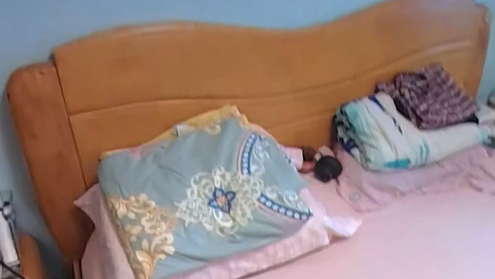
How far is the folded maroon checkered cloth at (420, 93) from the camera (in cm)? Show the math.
Endpoints: (375, 85), (478, 121)
Real size ≈ 39.1 cm
Size in pixels = √((478 − 375)² + (121 − 85)²) = 109 px
Focal length ≈ 410 px
Distance = focal length × real size / size in pixels = 410 × 39.1 / 109 = 147.1 cm
